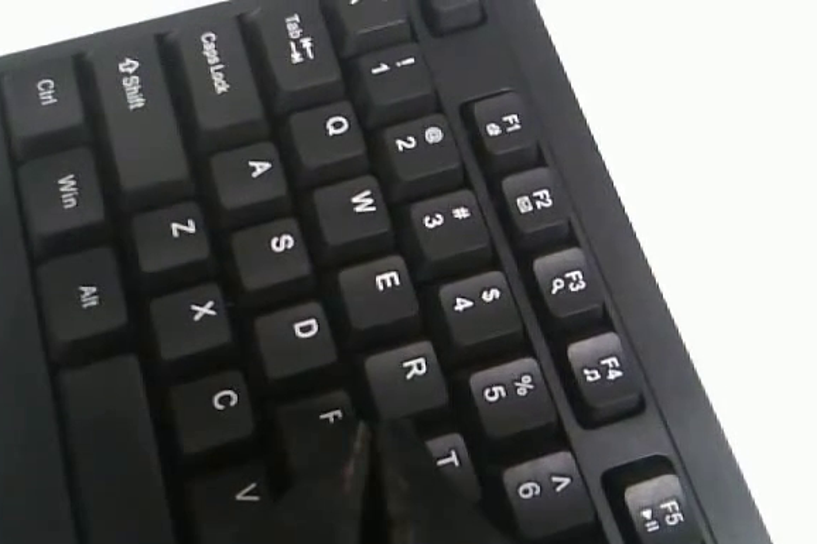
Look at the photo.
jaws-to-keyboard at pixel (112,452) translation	Left by 5.0 cm; up by 0.1 cm; forward by 1.7 cm
